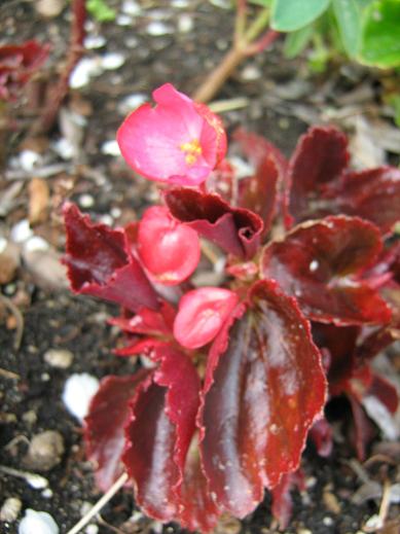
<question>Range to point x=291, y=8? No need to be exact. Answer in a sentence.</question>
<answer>Judging by eye, point x=291, y=8 is 273 mm from the camera.</answer>
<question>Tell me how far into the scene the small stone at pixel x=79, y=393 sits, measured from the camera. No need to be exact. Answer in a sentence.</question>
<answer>The estimated depth of the small stone at pixel x=79, y=393 from the camera is 285 mm.</answer>
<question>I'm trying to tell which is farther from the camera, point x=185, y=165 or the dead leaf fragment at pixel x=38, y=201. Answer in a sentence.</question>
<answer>When point x=185, y=165 and the dead leaf fragment at pixel x=38, y=201 are compared by camera distance, the farther is the dead leaf fragment at pixel x=38, y=201.</answer>
